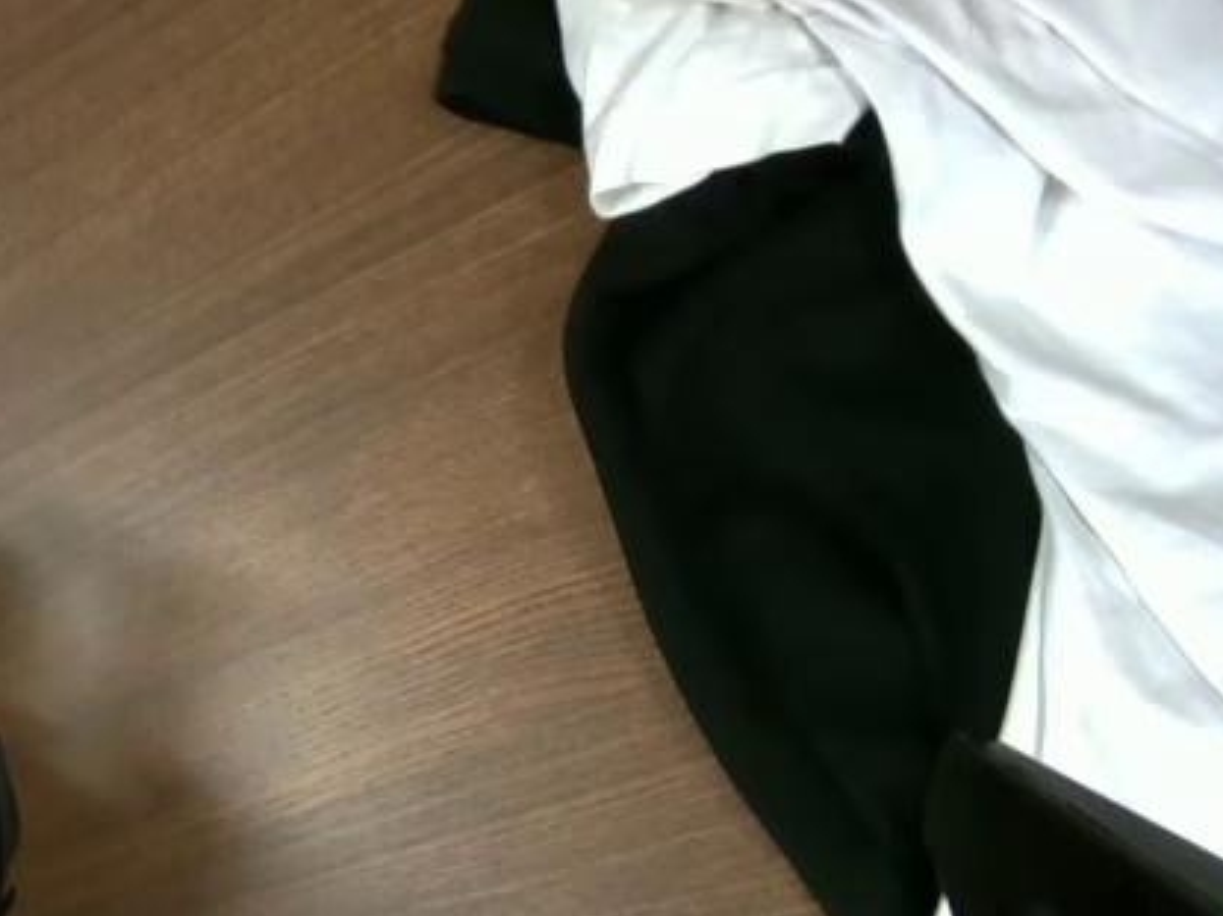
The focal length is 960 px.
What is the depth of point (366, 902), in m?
0.290
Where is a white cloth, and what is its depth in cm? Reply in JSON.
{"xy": [1144, 69], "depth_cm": 21.6}
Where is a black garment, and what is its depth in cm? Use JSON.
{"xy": [800, 434], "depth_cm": 24.4}
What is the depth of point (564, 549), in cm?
27.7
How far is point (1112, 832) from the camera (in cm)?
7.1
